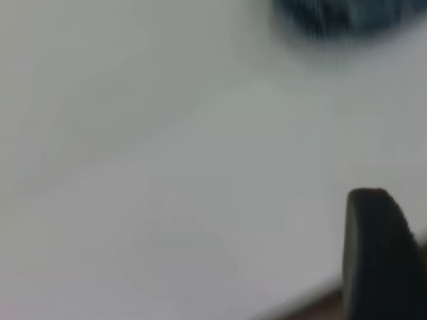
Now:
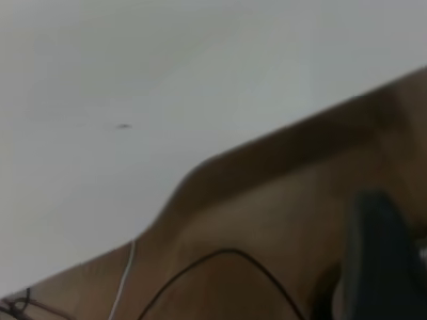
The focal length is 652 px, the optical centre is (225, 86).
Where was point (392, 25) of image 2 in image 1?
hidden
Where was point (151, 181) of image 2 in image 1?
out of view
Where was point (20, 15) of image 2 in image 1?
[96, 252]
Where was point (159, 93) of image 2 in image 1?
[207, 306]
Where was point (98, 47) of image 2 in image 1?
[157, 272]
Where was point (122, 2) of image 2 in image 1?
[172, 233]
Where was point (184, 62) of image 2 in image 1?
[224, 278]
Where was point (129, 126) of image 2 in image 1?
out of view
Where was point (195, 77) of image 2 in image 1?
[234, 290]
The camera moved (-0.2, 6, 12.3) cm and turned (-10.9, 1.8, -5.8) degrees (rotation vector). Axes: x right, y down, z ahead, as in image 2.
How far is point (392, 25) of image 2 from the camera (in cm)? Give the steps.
In image 1: hidden, so can't triangulate
Depth by eye ~ 37.6 cm
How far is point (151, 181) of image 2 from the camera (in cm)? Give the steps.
In image 1: out of view, so can't triangulate
Depth by eye ~ 35.0 cm
